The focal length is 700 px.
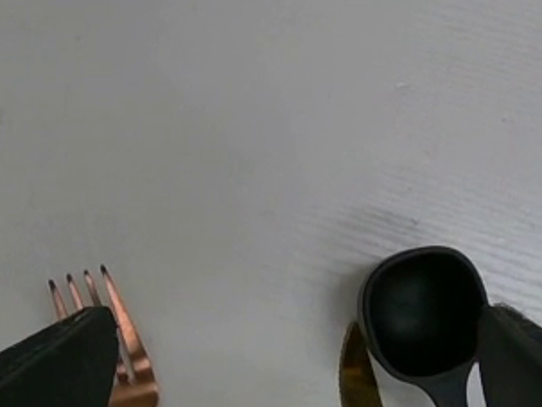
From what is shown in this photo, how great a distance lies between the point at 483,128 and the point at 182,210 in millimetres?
125

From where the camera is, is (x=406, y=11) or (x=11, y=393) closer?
(x=11, y=393)

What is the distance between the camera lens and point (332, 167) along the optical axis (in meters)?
0.274

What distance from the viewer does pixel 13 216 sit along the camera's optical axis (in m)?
0.262

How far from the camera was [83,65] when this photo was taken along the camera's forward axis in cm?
27.5

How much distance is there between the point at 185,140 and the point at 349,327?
0.094 meters

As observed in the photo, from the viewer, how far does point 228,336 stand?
258 millimetres

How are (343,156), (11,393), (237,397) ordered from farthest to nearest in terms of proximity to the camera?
(343,156)
(237,397)
(11,393)

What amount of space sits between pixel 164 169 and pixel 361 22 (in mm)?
100

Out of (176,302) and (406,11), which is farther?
(406,11)

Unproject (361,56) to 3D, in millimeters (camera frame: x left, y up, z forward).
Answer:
(-37, 59, 285)

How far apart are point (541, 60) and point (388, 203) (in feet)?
0.302

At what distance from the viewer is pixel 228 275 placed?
263 millimetres

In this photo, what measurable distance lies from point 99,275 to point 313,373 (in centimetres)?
8.6

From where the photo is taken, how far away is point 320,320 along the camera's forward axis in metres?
0.262

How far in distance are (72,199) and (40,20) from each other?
0.234 ft

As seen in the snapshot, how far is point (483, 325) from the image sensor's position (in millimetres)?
139

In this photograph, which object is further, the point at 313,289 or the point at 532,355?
the point at 313,289

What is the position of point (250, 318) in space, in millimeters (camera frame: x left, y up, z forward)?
(7, -43, 260)

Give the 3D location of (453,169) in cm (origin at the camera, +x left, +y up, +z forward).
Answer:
(-7.3, 1.3, 27.8)

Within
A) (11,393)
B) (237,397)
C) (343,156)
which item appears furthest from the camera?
(343,156)

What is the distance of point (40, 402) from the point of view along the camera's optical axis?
11.1cm

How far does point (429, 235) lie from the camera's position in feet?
0.891
